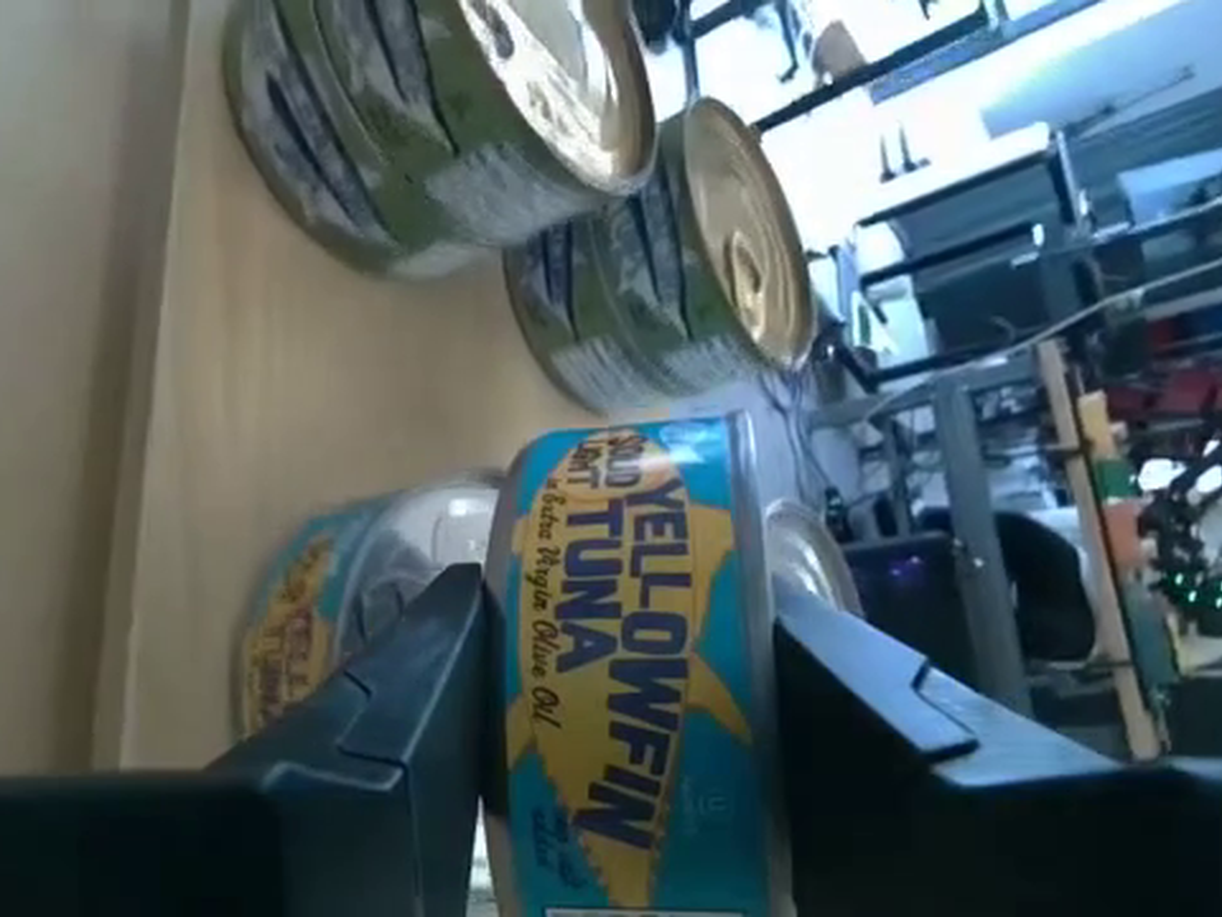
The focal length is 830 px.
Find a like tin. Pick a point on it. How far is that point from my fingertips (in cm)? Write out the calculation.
Where the fingertips would meet: pixel (624, 600), depth ≈ 10.9 cm
Like tin: pixel (337, 599), depth ≈ 14.2 cm
Ahead = object depth − fingertip depth = 14.2 − 10.9 = 3.3 cm
Right of the fingertips ≈ -4.6 cm
Down from the fingertips ≈ 0.6 cm
Total distance = √(ahead² + right² + down²) = √(3.3² + (-4.6)² + 0.6²) = 5.7 cm
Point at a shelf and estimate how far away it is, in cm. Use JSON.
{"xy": [197, 383], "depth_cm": 16.4}
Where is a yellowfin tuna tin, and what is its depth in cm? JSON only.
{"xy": [635, 663], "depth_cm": 8.7}
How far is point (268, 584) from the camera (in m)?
0.16
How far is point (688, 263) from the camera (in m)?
0.22
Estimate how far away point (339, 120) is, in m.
0.17
